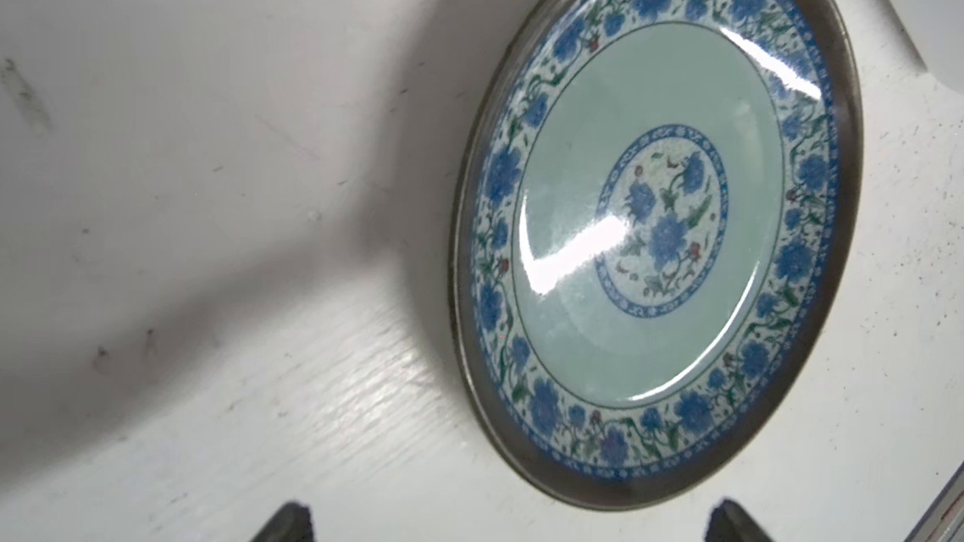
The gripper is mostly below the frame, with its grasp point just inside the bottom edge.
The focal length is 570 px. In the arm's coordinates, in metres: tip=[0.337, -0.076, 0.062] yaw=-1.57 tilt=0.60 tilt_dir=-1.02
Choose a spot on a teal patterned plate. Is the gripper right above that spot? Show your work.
Teal patterned plate: pixel (660, 184)
Where the gripper would land: (395, 398)
Error right in the image ≈ 0.079 m
Error up in the image ≈ 0.043 m
Image right, in the arm's axes = (cos(yaw), sin(yaw)) = (cos(-1.57), sin(-1.57)) = (0.001, -1.000)
Image up, in the arm's axes = (-sin(yaw), cos(yaw)) = (1.000, 0.001)
Move = error right × image right + error up × image up = 0.079 × (0.001, -1.000) + 0.043 × (1.000, 0.001) = (0.043, -0.079) m
Goal = tip + move = (0.337, -0.076) + (0.043, -0.079) = (0.380, -0.155) m
Length of the move = √(0.043² + (-0.079)²) = 0.090 m
Lined up (within 0.02 m)? 0.090 ≥ 0.02, so no
